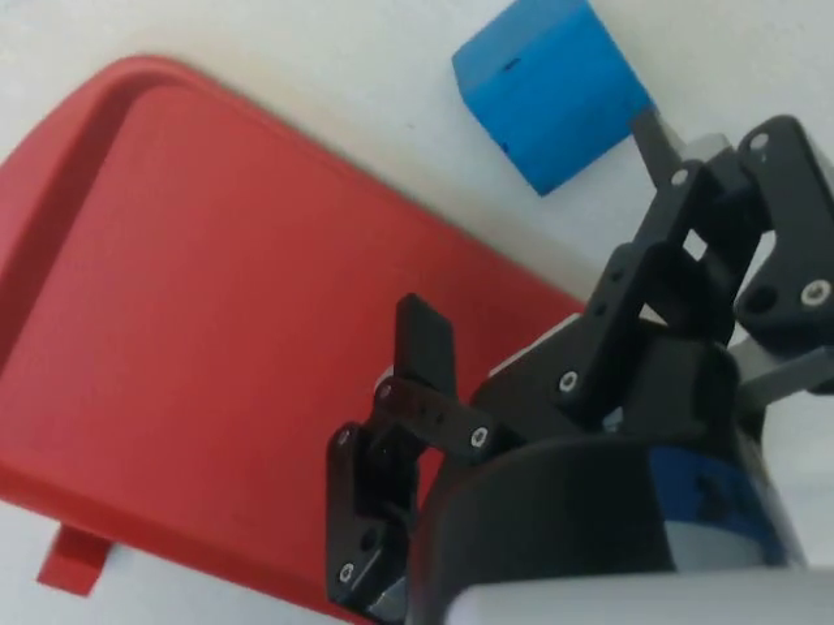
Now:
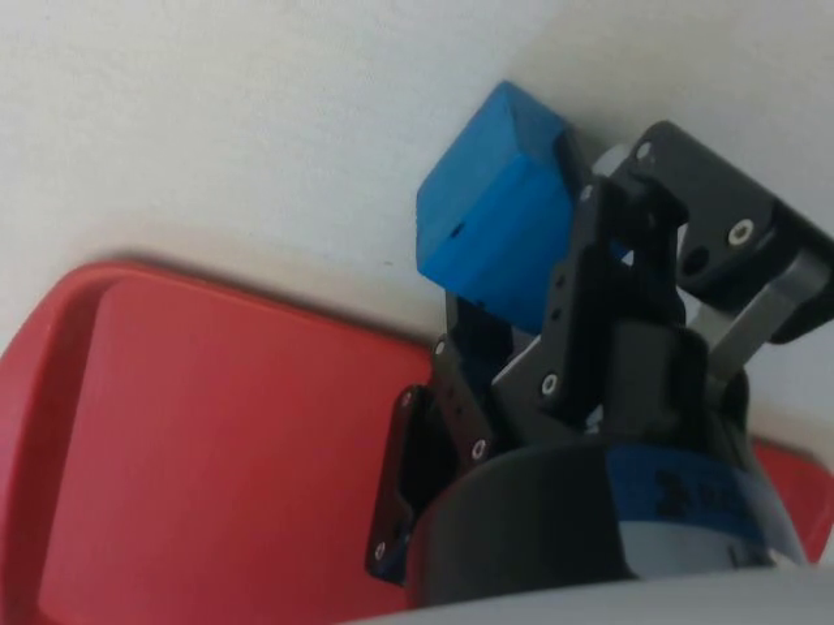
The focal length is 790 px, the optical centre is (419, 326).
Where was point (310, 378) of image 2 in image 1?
[310, 230]
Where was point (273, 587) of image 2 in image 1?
[216, 450]
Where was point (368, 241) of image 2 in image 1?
[399, 100]
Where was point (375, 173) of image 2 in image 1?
[423, 32]
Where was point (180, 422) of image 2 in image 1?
[174, 252]
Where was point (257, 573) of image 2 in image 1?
[205, 432]
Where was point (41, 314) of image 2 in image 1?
[82, 96]
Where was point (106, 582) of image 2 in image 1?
[51, 416]
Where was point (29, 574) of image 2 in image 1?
out of view
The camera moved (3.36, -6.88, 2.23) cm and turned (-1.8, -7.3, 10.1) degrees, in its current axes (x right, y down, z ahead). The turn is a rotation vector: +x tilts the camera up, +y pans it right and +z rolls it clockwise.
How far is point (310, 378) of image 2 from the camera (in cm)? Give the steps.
In image 1: (310, 230)
Lens distortion: small
With the camera's turn undone = (310, 230) rotated by (1.8, 7.3, -10.1) degrees = (393, 218)
Parallax in y = 218 - 378 = -160 px
Pixels from centre = 218 - 326 = -108 px
Depth = (focal length · move down - pixels from centre · move ahead) / parallax = (790 · (-6.88) - (-108) · 2.23) / (-160) = (-5435.2 - (-240.84)) / (-160) = -5194.36 / (-160) = 32.5 cm
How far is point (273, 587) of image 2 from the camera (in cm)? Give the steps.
In image 1: (216, 450)
Lens distortion: small
With the camera's turn undone = (216, 450) rotated by (1.8, 7.3, -10.1) degrees = (343, 446)
Parallax in y = 446 - 587 = -141 px
Pixels from centre = 446 - 326 = 120 px
Depth = (focal length · move down - pixels from centre · move ahead) / parallax = (790 · (-6.88) - 120 · 2.23) / (-141) = (-5435.2 - 267.6) / (-141) = -5702.8 / (-141) = 40.4 cm
